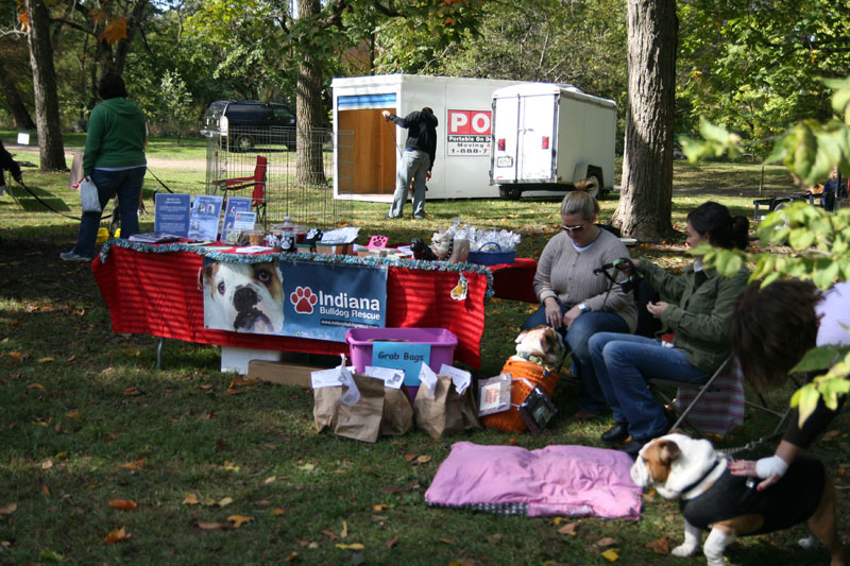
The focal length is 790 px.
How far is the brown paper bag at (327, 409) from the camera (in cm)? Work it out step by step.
Edge pixels: (332, 386), (333, 431)
Real span ≈ 26.0 cm
Span in pixels = √((333 - 332)² + (431 - 386)²) = 45 px
Depth = focal length × real span / span in pixels = 790 × 26.0 / 45 = 456.4 cm
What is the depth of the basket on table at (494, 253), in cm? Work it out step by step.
Edge pixels: (468, 253), (516, 253)
Real span ≈ 32.7 cm
Span in pixels = 516 - 468 = 48 px
Depth = focal length × real span / span in pixels = 790 × 32.7 / 48 = 538.2 cm
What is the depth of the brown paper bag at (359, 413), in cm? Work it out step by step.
Edge pixels: (367, 376), (354, 440)
Real span ≈ 37.0 cm
Span in pixels = √((367 - 354)² + (440 - 376)²) = 65 px
Depth = focal length × real span / span in pixels = 790 × 37.0 / 65 = 449.7 cm
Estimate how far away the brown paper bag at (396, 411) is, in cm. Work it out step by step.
Edge pixels: (400, 388), (395, 436)
Real span ≈ 27.6 cm
Span in pixels = √((400 - 395)² + (436 - 388)²) = 48 px
Depth = focal length × real span / span in pixels = 790 × 27.6 / 48 = 454.2 cm
